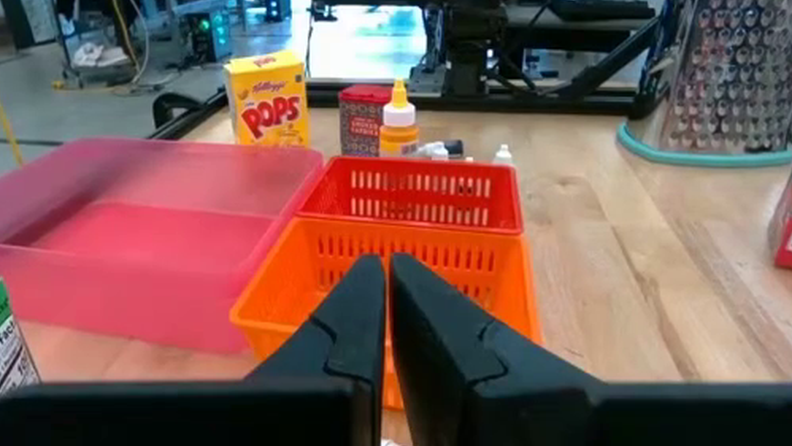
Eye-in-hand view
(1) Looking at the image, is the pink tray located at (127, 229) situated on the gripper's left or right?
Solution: Left.
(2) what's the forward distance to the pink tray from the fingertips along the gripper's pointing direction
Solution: 0.321 m.
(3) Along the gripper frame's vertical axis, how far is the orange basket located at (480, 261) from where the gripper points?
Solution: Down by 0.102 m.
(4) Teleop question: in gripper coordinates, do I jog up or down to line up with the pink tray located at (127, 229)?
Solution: Down.
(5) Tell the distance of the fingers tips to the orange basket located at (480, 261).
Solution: 0.230 m.
